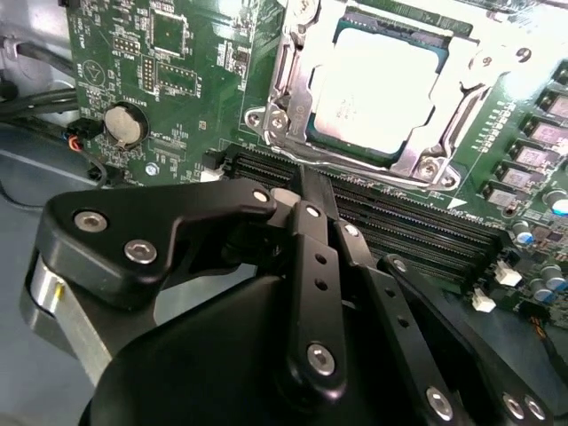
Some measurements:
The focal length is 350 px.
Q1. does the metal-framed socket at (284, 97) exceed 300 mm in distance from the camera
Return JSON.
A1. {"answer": false}

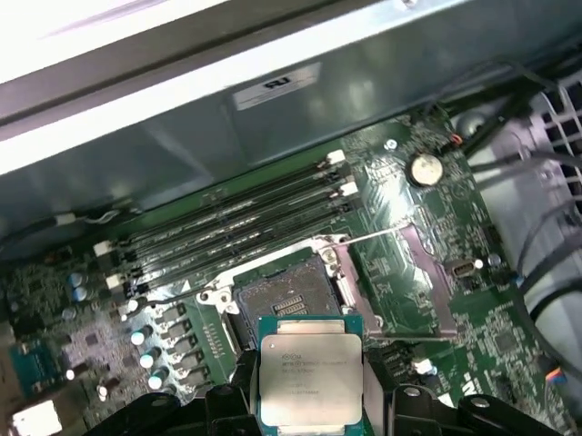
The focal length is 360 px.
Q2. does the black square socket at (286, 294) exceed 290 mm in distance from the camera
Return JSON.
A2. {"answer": false}

